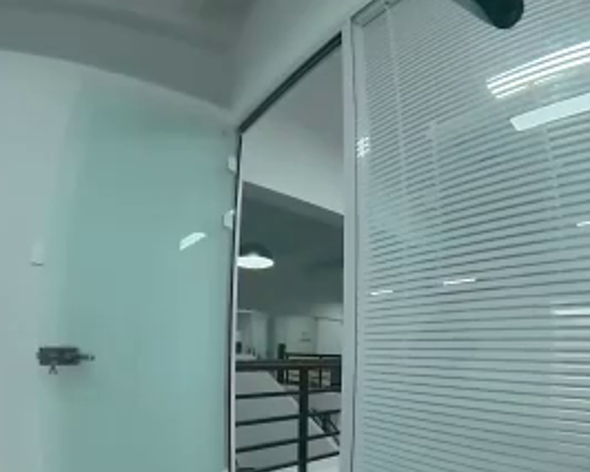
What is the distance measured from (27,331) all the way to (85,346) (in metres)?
0.252

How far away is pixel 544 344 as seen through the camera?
559 millimetres

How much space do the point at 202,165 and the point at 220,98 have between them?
0.474m

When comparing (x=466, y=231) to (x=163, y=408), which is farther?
(x=163, y=408)

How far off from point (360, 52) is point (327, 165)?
143.6cm

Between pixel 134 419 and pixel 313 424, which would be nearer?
pixel 134 419

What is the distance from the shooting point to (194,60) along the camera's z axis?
199.2 centimetres

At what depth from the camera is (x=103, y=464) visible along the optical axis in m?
1.103

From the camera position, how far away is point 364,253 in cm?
98.5

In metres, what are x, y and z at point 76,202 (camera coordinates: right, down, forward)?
(-0.965, -0.197, 1.403)

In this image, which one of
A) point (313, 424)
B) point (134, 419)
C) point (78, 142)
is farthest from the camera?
point (313, 424)

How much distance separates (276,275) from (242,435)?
3.874 ft

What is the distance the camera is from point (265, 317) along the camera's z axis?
7.515 feet

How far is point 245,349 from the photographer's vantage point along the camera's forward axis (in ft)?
6.885

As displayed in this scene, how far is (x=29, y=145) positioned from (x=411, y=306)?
1700mm

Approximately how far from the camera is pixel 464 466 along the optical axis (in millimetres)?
584

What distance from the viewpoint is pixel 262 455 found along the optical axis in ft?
5.993

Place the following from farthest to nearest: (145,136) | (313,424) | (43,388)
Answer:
(313,424)
(145,136)
(43,388)

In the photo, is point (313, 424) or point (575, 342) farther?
point (313, 424)

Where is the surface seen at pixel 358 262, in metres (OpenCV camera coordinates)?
(0.187, 0.075, 0.993)

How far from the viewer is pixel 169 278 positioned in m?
1.546

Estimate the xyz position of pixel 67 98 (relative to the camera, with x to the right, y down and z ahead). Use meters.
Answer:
(-1.075, -0.729, 1.506)

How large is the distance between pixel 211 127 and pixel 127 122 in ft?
1.475
